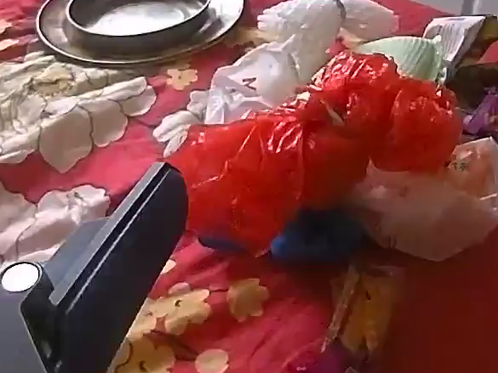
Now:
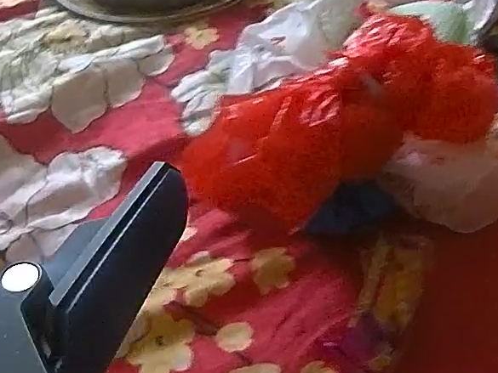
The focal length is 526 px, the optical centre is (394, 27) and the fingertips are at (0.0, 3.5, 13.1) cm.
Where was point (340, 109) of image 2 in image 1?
[303, 138]
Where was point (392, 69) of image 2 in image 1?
[352, 102]
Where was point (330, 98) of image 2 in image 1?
[293, 128]
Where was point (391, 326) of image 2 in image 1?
[360, 352]
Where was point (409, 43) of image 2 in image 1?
[368, 77]
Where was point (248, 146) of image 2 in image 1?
[216, 170]
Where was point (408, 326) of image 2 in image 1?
[376, 352]
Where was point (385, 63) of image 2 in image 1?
[345, 96]
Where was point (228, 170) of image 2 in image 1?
[199, 192]
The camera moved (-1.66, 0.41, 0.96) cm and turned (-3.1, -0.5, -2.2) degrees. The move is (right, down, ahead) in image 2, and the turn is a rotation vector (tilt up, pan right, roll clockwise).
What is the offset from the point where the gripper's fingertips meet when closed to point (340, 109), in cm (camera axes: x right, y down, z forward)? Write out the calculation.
Same point in image 1: (303, 138)
Lens distortion: too large to triangulate
Depth by eye ≈ 20.9 cm
Right of the camera = (x - centre x) · depth / focal length = (340 - 394) · 20.9 / 526 = -2.1 cm
Down from the camera = (y - centre y) · depth / focal length = (109 - 27) · 20.9 / 526 = 3.3 cm
From the fingertips = (right, down, depth) - fingertips = (-2.1, 3.3, 20.9) - (0.0, 3.5, 13.1) = (-2.1, -0.2, 7.8) cm
Is that point where the fingertips would close? no
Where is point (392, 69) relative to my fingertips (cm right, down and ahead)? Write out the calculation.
Same point in image 1: (352, 102)
Lens distortion: small
Corrected for the turn = (352, 102) rotated by (3.1, 0.5, 2.2) degrees = (355, 72)
Disparity in x = 355 - 392 = -37 px
Pixels from centre = 355 - 394 = -39 px
Depth = (focal length · move right - pixels from centre · move ahead) / disparity = (526 · (-1.66) - (-39) · 0.96) / (-37) = (-873.16 - (-37.44)) / (-37) = -835.72 / (-37) = 22.6 cm
Right of the camera = (x - centre x) · depth / focal length = (392 - 394) · 22.6 / 526 = -0.1 cm
Down from the camera = (y - centre y) · depth / focal length = (69 - 27) · 22.6 / 526 = 1.8 cm
From the fingertips = (right, down, depth) - fingertips = (-0.1, 1.8, 22.6) - (0.0, 3.5, 13.1) = (-0.1, -1.7, 9.5) cm
Is that point where the fingertips would close? no
